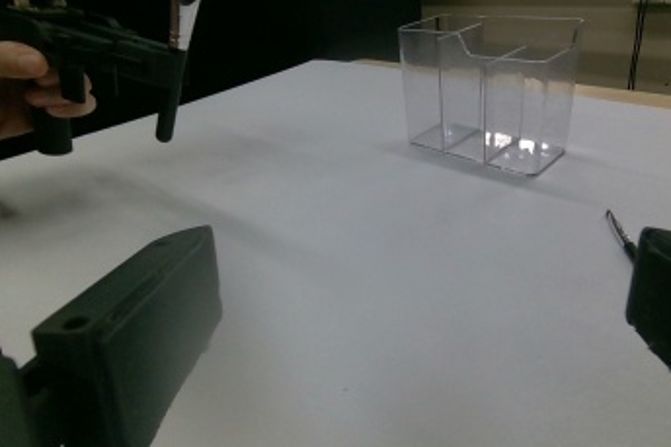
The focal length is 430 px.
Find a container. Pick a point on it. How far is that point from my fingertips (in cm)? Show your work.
Where the fingertips would meet: pixel (417, 236), depth: about 11.2 cm
Container: pixel (488, 90), depth: about 30.5 cm
Forward = object depth - fingertip depth = 30.5 - 11.2 = 19.3 cm
Right of the fingertips: about 6.7 cm
Down from the fingertips: about -9.4 cm
Total distance = sqrt(forward^2 + right^2 + down^2) = sqrt(19.3^2 + 6.7^2 + (-9.4)^2) = 22.5 cm
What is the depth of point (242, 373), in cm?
20.0
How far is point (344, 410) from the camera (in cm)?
17.8
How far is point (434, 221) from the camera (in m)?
0.284
